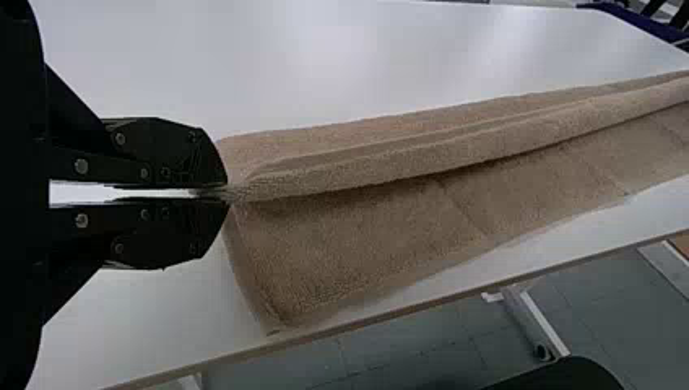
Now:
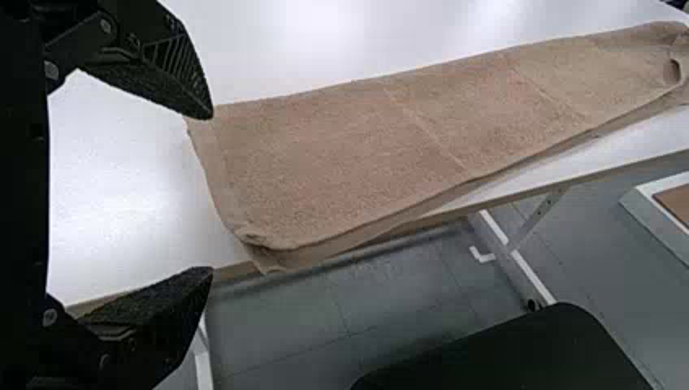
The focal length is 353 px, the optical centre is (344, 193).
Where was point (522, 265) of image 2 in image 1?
[532, 309]
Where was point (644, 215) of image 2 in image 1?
[658, 259]
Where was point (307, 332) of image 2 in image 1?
[306, 370]
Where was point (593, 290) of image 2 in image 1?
[606, 337]
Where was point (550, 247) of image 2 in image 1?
[560, 289]
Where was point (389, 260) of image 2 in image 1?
hidden
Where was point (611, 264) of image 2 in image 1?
[625, 310]
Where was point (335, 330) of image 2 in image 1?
[335, 370]
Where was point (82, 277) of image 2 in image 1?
[64, 363]
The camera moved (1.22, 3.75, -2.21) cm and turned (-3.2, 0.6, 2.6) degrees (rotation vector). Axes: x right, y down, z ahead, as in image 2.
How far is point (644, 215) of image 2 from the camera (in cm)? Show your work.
Same point in image 1: (658, 259)
Lens distortion: small
Without the rotation = (658, 259) rotated by (3.2, -0.6, -2.6) degrees = (651, 224)
Parallax in y = 224 - 215 = 9 px, too small to triangulate
Estimated depth: about 138.1 cm
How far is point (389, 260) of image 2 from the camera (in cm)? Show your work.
Same point in image 1: hidden, so can't triangulate
Estimated depth: about 116.0 cm
